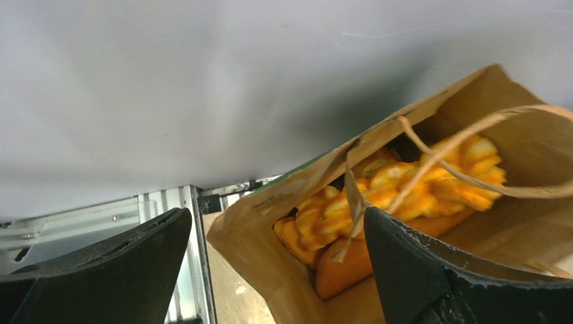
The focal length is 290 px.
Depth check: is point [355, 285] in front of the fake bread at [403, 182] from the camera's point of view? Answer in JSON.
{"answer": false}
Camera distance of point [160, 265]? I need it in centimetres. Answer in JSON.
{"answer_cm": 11}
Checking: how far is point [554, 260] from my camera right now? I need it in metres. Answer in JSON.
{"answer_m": 0.17}
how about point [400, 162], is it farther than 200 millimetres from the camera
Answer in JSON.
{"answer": true}
